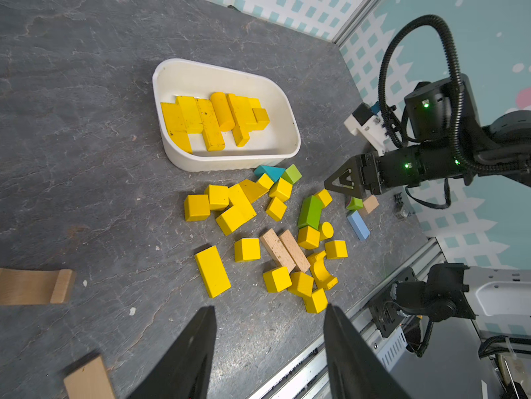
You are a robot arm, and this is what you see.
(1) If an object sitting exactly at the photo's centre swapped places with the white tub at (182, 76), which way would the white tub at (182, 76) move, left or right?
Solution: right
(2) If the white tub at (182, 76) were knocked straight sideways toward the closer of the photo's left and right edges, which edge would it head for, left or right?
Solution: left
